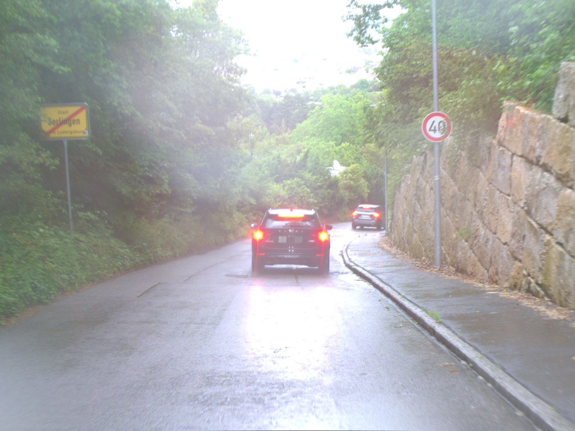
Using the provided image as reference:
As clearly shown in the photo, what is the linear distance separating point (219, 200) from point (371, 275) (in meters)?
21.7

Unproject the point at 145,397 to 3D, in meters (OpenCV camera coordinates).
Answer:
(-1.10, 1.39, 9.49)

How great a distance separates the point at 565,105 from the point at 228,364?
6805mm

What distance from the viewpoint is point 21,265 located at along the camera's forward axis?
17071mm

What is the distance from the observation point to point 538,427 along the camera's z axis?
27.0 ft

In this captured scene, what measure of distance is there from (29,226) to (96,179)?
30.5 ft

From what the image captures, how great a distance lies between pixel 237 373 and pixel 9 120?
8826 millimetres

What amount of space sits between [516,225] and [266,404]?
1063 centimetres

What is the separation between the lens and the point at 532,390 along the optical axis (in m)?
9.16

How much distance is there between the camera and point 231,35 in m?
39.8

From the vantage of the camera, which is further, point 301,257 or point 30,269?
point 301,257

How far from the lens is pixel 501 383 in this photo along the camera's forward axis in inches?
388

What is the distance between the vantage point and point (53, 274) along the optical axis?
18.7 m

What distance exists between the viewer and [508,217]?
64.2 ft

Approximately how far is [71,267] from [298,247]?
7.84 m

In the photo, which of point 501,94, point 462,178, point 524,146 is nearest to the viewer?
point 524,146

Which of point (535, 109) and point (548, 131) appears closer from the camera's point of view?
point (548, 131)

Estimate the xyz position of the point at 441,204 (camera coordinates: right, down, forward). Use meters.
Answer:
(3.66, -0.26, 29.36)

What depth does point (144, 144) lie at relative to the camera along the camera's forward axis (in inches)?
1124

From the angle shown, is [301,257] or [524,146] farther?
[301,257]

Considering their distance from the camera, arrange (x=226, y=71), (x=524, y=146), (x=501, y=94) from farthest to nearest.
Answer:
(x=226, y=71) → (x=501, y=94) → (x=524, y=146)

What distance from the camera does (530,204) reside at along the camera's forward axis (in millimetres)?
17709

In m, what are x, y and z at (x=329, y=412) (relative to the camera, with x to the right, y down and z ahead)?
(0.30, 1.39, 8.74)
